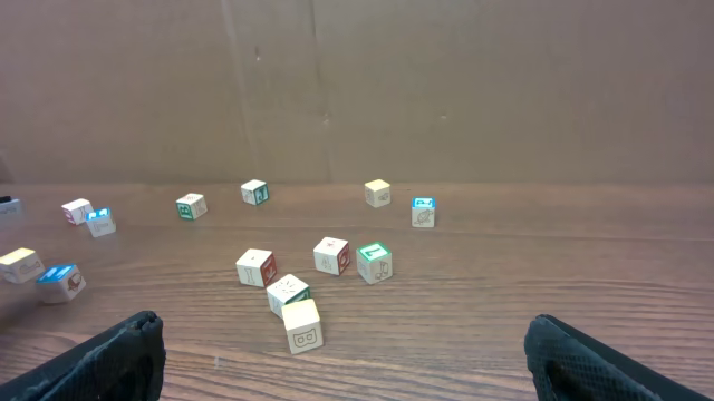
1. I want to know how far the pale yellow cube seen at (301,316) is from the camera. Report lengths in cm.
Roughly 31.3cm.
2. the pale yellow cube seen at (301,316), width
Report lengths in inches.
I'd put it at 1.1in.
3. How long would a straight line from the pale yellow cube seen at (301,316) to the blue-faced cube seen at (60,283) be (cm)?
Looks like 28.7cm.
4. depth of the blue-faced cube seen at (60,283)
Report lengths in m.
Around 0.392m.
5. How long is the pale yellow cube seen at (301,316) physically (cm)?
About 4.2cm, I think.
